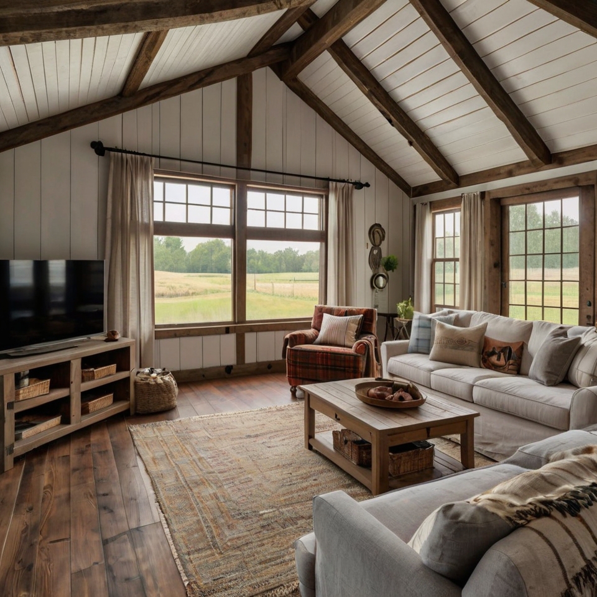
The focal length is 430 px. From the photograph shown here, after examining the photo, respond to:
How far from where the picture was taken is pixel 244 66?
197 inches

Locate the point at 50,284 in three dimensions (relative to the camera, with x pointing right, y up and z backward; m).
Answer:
(-2.02, 0.11, -3.53)

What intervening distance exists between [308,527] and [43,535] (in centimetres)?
127

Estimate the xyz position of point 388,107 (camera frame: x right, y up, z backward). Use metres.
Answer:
(1.07, 2.26, -5.14)

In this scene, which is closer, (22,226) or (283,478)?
(283,478)

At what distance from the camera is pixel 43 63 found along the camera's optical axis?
9.45 feet

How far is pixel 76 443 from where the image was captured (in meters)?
3.27

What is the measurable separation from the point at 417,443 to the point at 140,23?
278 cm

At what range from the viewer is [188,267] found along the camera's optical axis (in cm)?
512

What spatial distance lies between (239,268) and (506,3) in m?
3.65

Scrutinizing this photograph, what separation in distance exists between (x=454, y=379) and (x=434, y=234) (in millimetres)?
3482

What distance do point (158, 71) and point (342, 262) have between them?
3099 mm

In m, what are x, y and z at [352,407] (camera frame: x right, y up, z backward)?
(0.33, -0.66, -2.62)

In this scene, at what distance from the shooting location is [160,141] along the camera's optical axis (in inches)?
190

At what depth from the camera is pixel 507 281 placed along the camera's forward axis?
5273mm

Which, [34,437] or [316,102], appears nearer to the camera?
[34,437]

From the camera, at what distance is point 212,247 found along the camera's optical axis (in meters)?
5.25

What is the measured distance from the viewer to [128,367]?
3926 millimetres

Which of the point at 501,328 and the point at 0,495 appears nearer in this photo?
the point at 0,495

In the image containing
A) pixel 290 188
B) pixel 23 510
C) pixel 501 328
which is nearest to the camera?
pixel 23 510

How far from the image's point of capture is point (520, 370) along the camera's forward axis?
3.37 meters

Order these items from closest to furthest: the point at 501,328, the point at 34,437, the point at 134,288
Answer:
the point at 34,437
the point at 501,328
the point at 134,288

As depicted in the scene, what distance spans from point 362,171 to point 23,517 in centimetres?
550
